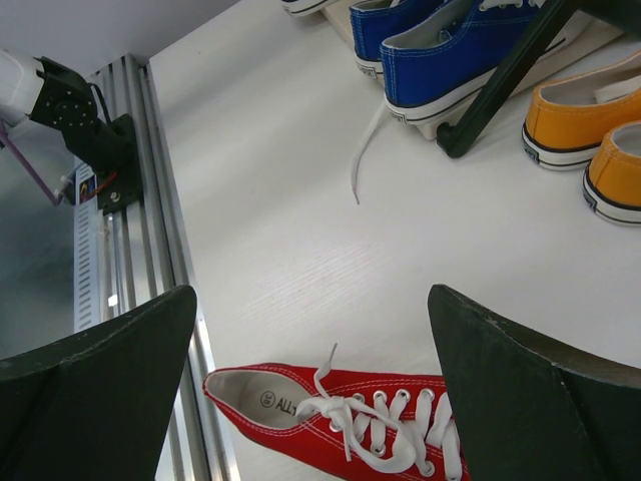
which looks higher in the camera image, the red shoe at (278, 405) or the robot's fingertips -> the robot's fingertips
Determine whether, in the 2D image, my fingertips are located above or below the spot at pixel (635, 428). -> above
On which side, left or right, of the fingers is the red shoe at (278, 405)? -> left
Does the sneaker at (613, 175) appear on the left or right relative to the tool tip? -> right
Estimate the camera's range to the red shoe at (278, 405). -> 32.3 centimetres
